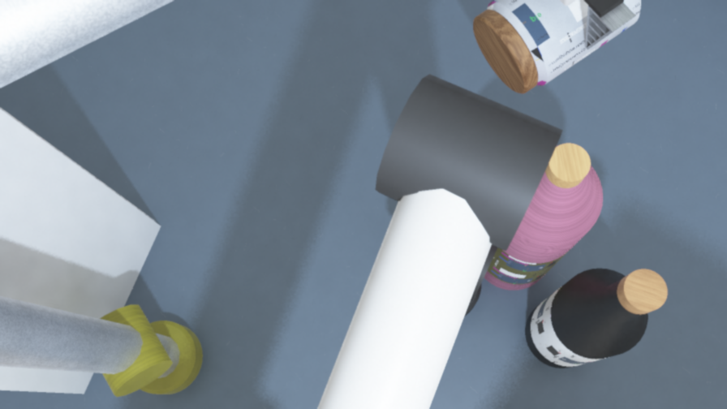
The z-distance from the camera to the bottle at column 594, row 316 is 565 millimeters.
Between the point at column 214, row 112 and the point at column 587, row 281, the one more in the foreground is the point at column 587, row 281.
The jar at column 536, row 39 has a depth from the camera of 583 millimeters.
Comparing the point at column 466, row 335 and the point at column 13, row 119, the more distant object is the point at column 466, row 335.
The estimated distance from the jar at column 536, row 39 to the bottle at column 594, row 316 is 232 millimeters.
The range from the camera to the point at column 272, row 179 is 857 millimeters.
